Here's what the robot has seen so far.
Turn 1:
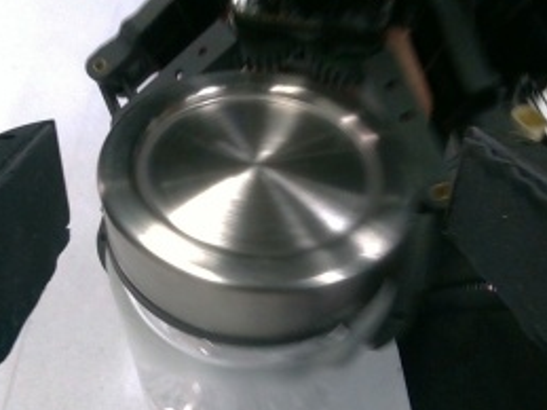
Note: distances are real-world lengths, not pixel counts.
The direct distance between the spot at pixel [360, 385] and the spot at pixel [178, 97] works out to 18.8 centimeters.
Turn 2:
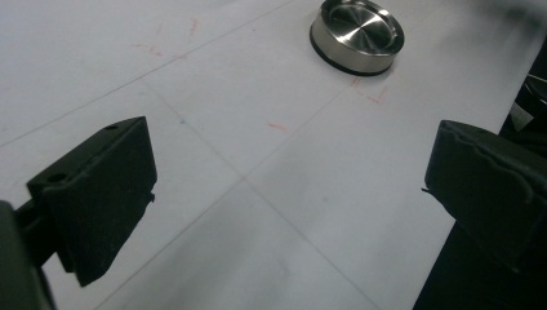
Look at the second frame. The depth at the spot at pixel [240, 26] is 21.7 centimeters.
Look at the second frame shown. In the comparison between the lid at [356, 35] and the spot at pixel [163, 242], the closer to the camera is the spot at pixel [163, 242].
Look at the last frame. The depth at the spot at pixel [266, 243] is 14.3 centimeters.
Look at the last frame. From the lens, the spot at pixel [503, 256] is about 6.3 centimeters away.
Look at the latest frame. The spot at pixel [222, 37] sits 20.7 centimeters from the camera.
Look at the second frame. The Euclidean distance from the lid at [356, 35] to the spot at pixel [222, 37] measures 10.1 centimeters.
